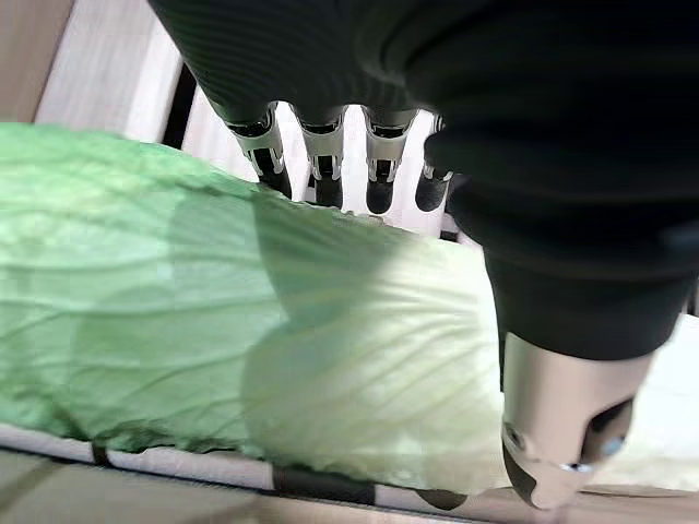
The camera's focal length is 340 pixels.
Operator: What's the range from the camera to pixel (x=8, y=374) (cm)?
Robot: 10.6 cm
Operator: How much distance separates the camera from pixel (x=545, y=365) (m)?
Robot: 0.072 m
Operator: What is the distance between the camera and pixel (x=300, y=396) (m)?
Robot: 0.115 m
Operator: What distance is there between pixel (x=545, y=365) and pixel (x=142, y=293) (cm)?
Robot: 12.0 cm
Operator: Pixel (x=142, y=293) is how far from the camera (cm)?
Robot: 11.5 cm
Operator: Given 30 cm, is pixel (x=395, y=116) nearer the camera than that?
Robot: yep
